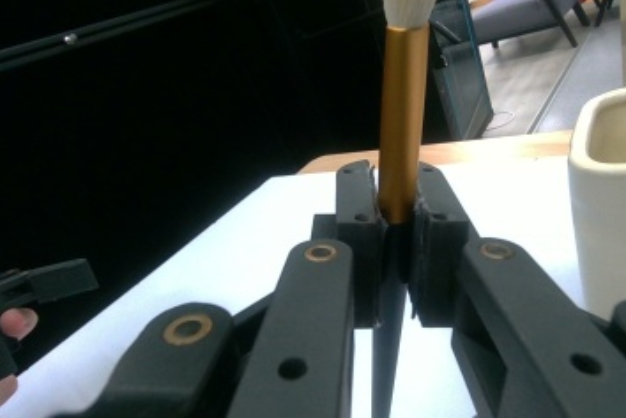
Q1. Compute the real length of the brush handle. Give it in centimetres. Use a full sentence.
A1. A ruler laid along the brush handle would read about 4 cm.

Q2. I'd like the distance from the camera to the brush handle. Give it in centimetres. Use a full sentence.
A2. The camera sees the brush handle at a depth of 8 cm.

